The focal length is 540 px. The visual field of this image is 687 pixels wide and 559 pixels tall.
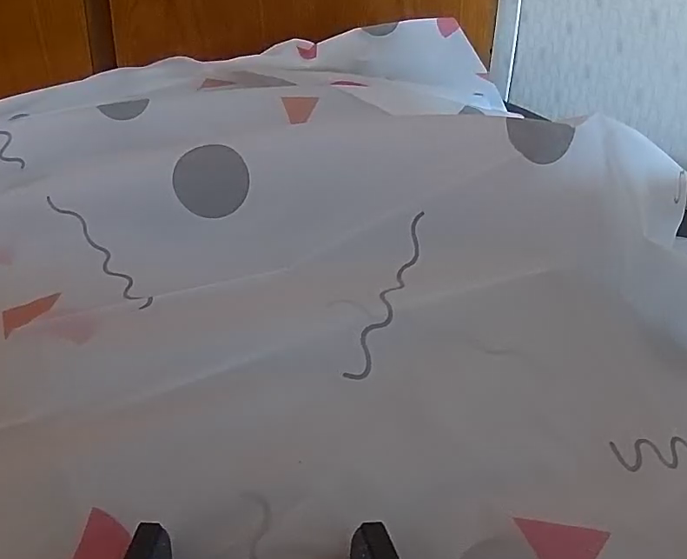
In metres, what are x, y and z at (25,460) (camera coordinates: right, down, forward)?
(-0.088, 0.048, 0.123)

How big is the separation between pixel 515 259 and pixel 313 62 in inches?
9.68

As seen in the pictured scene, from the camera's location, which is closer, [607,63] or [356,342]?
[356,342]

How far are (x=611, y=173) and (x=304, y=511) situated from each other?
0.185 metres

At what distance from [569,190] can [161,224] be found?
17.0 centimetres

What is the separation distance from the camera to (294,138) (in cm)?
21.0

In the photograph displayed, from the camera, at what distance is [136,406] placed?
0.472ft

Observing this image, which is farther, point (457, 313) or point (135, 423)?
point (457, 313)

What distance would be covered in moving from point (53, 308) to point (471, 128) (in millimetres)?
178

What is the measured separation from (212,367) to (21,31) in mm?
350

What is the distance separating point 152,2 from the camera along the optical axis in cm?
37.1

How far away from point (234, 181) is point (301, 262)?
1.69 inches

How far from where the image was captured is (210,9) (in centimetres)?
39.6

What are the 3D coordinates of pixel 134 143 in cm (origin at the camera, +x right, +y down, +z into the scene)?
(-11.2, -8.0, 27.5)

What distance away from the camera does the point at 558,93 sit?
1.606 feet

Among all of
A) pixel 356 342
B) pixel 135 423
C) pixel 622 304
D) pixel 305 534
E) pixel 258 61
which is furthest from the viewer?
pixel 258 61

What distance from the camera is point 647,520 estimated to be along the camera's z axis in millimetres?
127

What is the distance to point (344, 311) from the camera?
18.5 cm

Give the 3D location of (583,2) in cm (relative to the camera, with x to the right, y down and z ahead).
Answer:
(23.2, -27.2, 42.3)

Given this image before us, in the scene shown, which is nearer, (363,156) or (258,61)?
(363,156)

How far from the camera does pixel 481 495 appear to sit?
0.431 feet

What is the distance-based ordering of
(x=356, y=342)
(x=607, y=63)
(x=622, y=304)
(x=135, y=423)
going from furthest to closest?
(x=607, y=63)
(x=622, y=304)
(x=356, y=342)
(x=135, y=423)

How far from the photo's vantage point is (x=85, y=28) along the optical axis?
357mm
